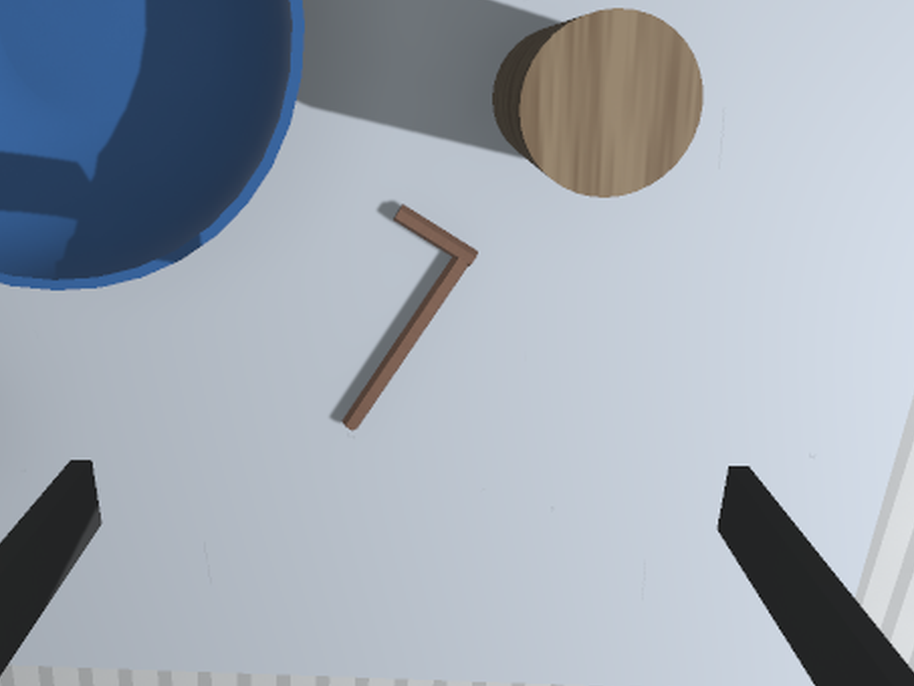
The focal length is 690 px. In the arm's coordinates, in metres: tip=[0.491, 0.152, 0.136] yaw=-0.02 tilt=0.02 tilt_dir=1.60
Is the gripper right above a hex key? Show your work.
Hex key: pixel (422, 311)
Going straight down, the gripper lands at: (414, 269)
Error right in the picture ~ 0.003 m
Error up in the picture ~ -0.013 m
Picture right, in the arm's axes = (cos(yaw), sin(yaw)) = (cos(-0.02), sin(-0.02)) = (1.000, -0.020)
Picture up, in the arm's axes = (-sin(yaw), cos(yaw)) = (0.020, 1.000)
Move = error right * picture right + error up * picture up = 0.003 * (1.000, -0.020) + (-0.013) * (0.020, 1.000) = (0.003, -0.013) m
Target = tip + move = (0.491, 0.152) + (0.003, -0.013) = (0.494, 0.139) m
Distance to move = sqrt(0.003**2 + (-0.013)**2) = 0.013 m
Lined up (within 0.02 m)? 0.013 < 0.02, so yes
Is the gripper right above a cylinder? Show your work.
Cylinder: pixel (600, 101)
Going straight down, the gripper lands at: (414, 269)
Error right in the picture ~ 0.043 m
Error up in the picture ~ 0.058 m
Picture right, in the arm's axes = (cos(yaw), sin(yaw)) = (cos(-0.02), sin(-0.02)) = (1.000, -0.020)
Picture up, in the arm's axes = (-sin(yaw), cos(yaw)) = (0.020, 1.000)
Move = error right * picture right + error up * picture up = 0.043 * (1.000, -0.020) + 0.058 * (0.020, 1.000) = (0.044, 0.057) m
Target = tip + move = (0.491, 0.152) + (0.044, 0.057) = (0.535, 0.209) m
Distance to move = sqrt(0.044**2 + 0.057**2) = 0.072 m
Lined up (within 0.02 m)? 0.072 >= 0.02, so no
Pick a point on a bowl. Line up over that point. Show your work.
Bowl: pixel (35, 29)
Going straight down, the gripper lands at: (414, 269)
Error right in the picture ~ -0.115 m
Error up in the picture ~ 0.075 m
Picture right, in the arm's axes = (cos(yaw), sin(yaw)) = (cos(-0.02), sin(-0.02)) = (1.000, -0.020)
Picture up, in the arm's axes = (-sin(yaw), cos(yaw)) = (0.020, 1.000)
Move = error right * picture right + error up * picture up = -0.115 * (1.000, -0.020) + 0.075 * (0.020, 1.000) = (-0.114, 0.077) m
Target = tip + move = (0.491, 0.152) + (-0.114, 0.077) = (0.377, 0.229) m
Distance to move = sqrt((-0.114)**2 + 0.077**2) = 0.138 m
Lined up to begin with (within 0.02 m)? 0.138 >= 0.02, so no
